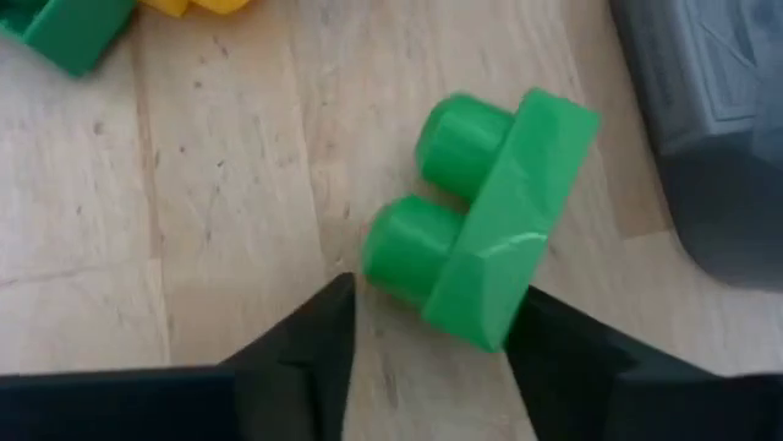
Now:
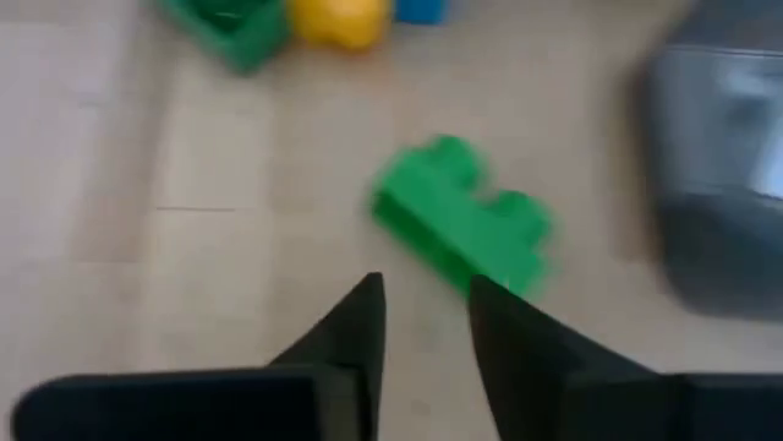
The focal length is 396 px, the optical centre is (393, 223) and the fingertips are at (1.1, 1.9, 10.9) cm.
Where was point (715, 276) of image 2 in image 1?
[751, 240]
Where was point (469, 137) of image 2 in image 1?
[409, 109]
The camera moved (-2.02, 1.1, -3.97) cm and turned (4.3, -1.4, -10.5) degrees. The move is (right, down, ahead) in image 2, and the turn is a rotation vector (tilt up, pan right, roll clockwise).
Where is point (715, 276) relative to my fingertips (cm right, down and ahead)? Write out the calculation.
In image 1: (751, 240)
Lens distortion: small
Without the rotation = (751, 240) rotated by (-4.3, 1.4, 10.5) degrees = (761, 339)
Parallax in y = 339 − 276 = 63 px
Pixels from centre = 339 − 223 = 116 px
Depth = (focal length × move down − pixels from centre × move ahead) / parallax = (396 × 1.1 − 116 × (-3.97)) / 63 = (435.6 − (-460.52)) / 63 = 896.12 / 63 = 14.2 cm
Right of the camera ≈ 11.7 cm
Down from the camera ≈ 1.9 cm
Offset = (right, down, depth) − fingertips = (11.7, 1.9, 14.2) − (1.1, 1.9, 10.9) = (10.6, 0.0, 3.3) cm
Between the fingers? no
